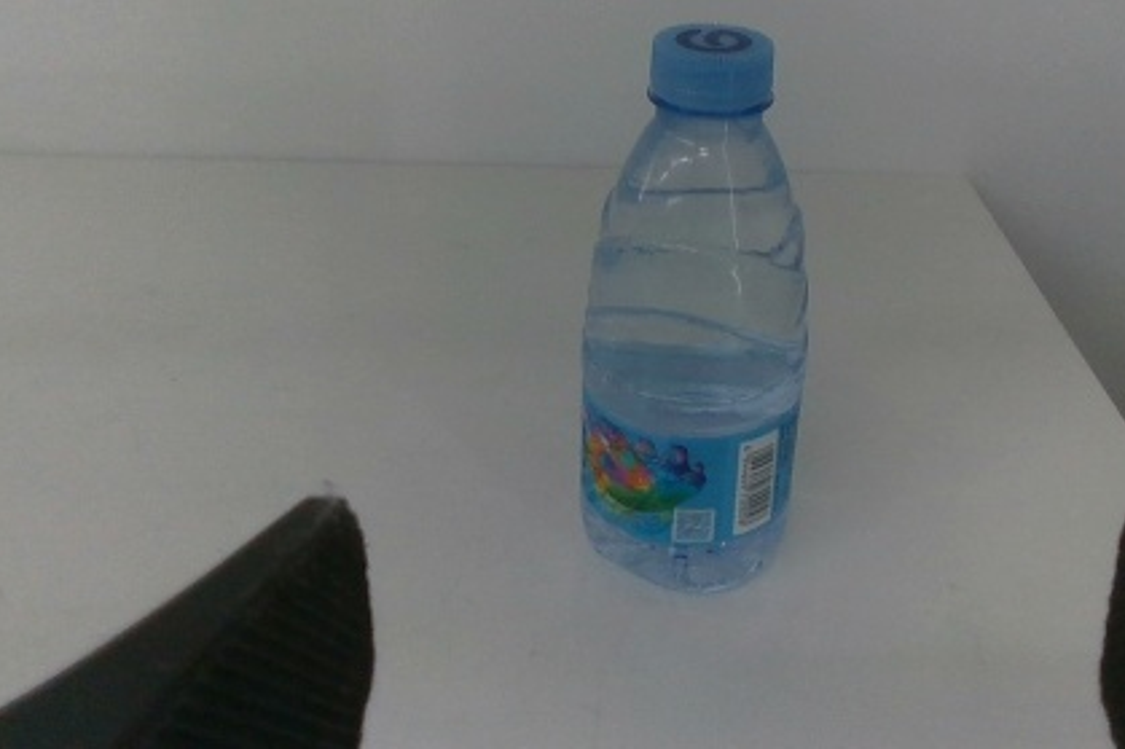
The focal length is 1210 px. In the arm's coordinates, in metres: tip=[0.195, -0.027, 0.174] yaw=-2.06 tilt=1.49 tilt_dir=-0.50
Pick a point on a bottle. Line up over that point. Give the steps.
Bottle: at (696, 291)
Spot straight below the gripper: below the picture
Offset right in the picture ≈ 0.003 m
Offset up in the picture ≈ 0.199 m
Picture right, in the arm's axes = (cos(yaw), sin(yaw)) = (cos(-2.06), sin(-2.06)) = (-0.470, -0.883)
Picture up, in the arm's axes = (-sin(yaw), cos(yaw)) = (0.883, -0.470)
Move = offset right × picture right + offset up × picture up = 0.003 × (-0.470, -0.883) + 0.199 × (0.883, -0.470) = (0.174, -0.096) m
Target = tip + move = (0.195, -0.027) + (0.174, -0.096) = (0.369, -0.123) m
Length of the move = √(0.174² + (-0.096)²) = 0.199 m
Lined up before the move (within 0.02 m)? 0.199 ≥ 0.02, so no
